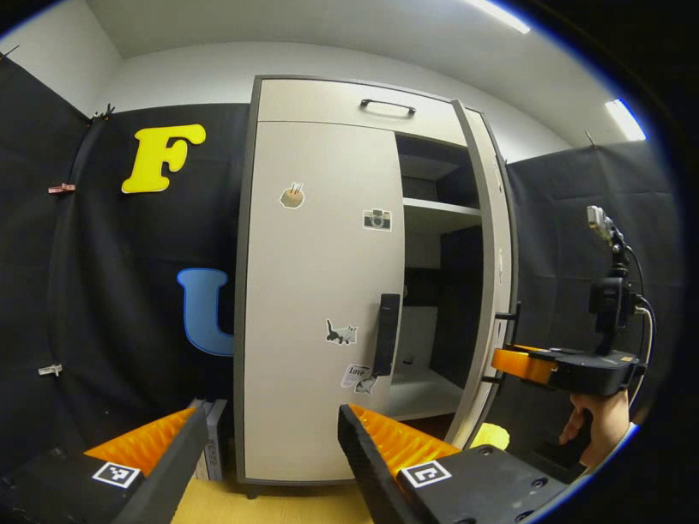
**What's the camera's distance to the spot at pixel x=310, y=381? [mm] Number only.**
407

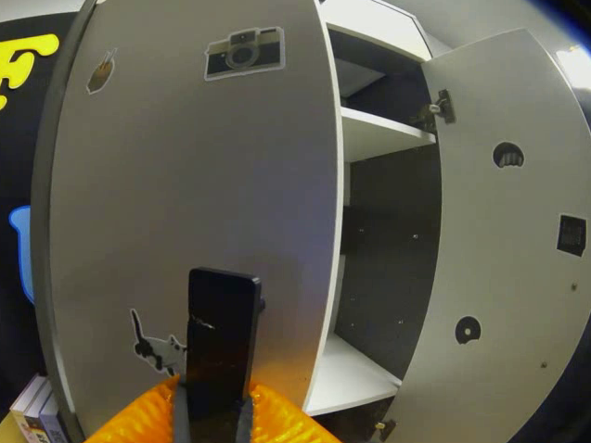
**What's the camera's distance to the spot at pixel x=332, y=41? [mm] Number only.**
381

